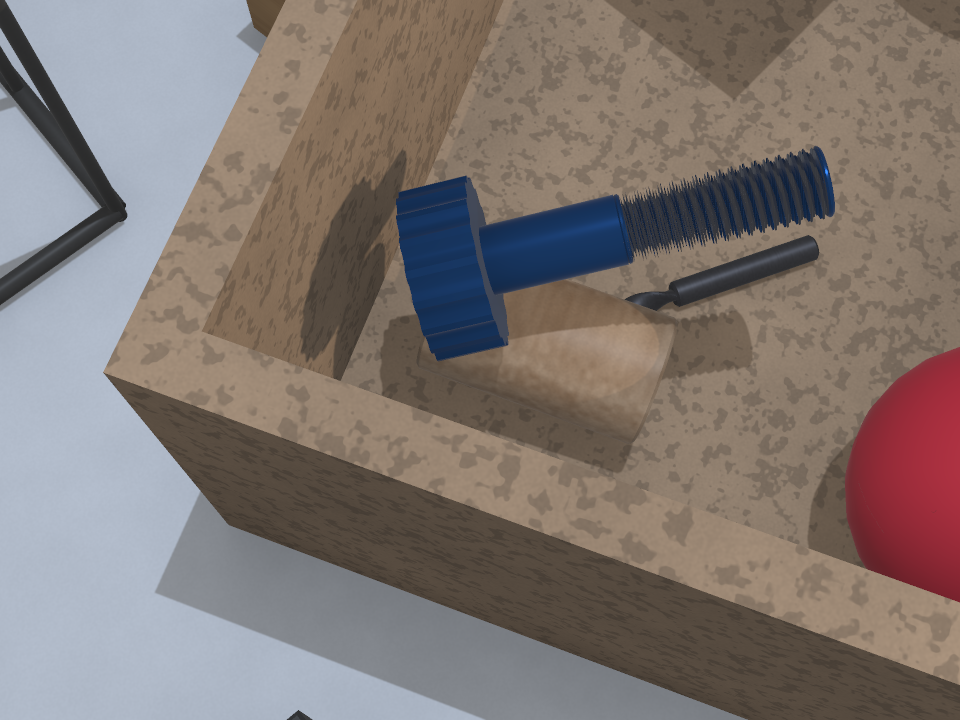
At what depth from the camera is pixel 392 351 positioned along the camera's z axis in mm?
355

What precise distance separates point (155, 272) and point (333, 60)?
0.053 metres

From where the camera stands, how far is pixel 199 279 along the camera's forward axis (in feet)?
0.772

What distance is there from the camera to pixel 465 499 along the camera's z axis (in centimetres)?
22.2

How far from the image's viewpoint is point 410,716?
32.7cm

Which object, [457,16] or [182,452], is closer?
[182,452]

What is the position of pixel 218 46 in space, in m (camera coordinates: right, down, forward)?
(-0.075, -0.090, 0.389)

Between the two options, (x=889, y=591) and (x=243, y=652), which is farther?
(x=243, y=652)

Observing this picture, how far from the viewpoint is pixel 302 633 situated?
0.334 meters

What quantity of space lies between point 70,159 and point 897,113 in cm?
22.9

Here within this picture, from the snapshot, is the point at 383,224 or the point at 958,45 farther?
the point at 958,45

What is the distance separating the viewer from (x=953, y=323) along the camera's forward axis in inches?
14.07

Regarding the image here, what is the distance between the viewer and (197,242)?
0.779 feet

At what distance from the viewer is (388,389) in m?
0.352

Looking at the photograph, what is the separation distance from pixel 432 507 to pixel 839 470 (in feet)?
0.489

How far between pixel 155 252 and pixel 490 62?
10.8cm

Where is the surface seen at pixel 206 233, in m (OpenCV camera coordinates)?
(-0.048, -0.022, 0.238)
